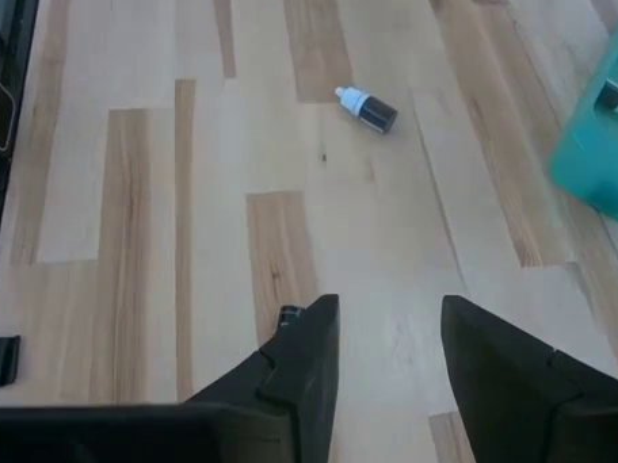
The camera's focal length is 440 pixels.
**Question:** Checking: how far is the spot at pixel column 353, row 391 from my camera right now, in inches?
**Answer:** Roughly 9.6in.

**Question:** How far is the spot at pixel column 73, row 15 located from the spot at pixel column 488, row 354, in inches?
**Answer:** Best guess: 15.5in.

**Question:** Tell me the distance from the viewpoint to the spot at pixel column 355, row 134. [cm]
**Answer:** The spot at pixel column 355, row 134 sits about 32.2cm away.

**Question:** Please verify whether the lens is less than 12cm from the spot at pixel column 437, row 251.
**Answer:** no

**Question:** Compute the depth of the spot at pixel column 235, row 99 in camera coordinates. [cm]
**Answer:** I'd say 32.8cm.

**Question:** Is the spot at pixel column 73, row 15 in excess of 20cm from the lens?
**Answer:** yes

